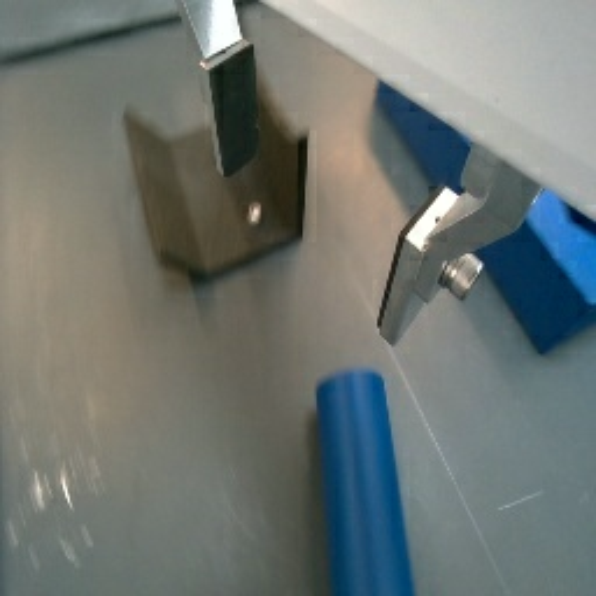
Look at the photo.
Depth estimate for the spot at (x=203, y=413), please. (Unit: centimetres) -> 22.6 cm
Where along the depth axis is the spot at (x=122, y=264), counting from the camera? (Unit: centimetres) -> 27.1 cm
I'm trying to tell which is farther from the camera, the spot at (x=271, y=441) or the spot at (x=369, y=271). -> the spot at (x=369, y=271)
